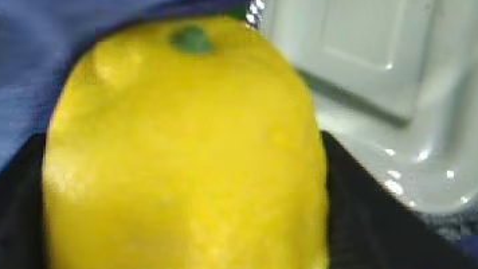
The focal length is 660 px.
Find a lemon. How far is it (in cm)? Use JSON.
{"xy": [185, 203], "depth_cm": 9.4}
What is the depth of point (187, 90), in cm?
10.0
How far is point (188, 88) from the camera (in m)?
0.101
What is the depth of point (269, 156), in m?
0.099
